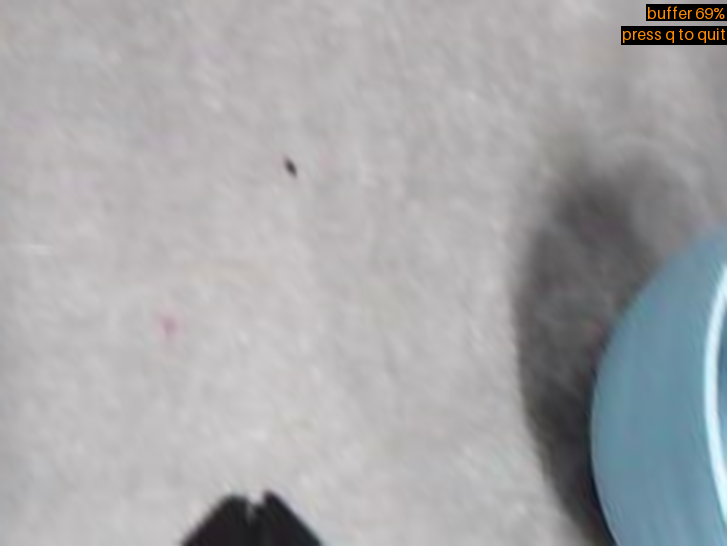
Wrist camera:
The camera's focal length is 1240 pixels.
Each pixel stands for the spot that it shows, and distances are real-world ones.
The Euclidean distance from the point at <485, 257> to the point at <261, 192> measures seven centimetres.
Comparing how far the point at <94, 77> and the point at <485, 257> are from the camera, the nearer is the point at <94, 77>.
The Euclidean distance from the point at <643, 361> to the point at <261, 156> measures ten centimetres.
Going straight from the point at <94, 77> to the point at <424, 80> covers nine centimetres.
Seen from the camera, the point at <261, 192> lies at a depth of twenty-seven centimetres.
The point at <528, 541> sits thirty centimetres from the camera.
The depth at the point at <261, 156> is twenty-seven centimetres.
